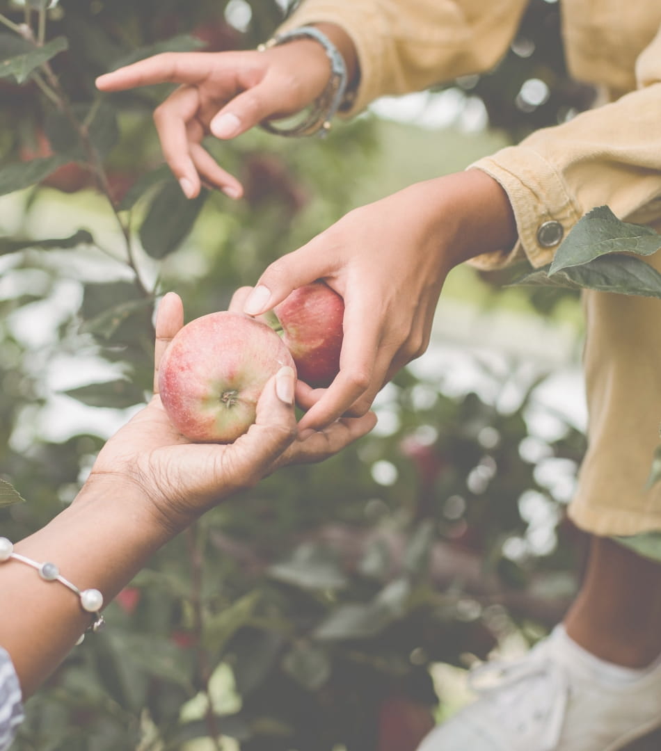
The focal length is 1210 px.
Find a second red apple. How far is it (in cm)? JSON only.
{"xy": [313, 331], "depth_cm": 68.3}
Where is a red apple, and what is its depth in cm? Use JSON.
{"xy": [218, 374], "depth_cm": 66.1}
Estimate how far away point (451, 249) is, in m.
0.64
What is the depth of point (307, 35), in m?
0.81
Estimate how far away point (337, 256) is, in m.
0.62
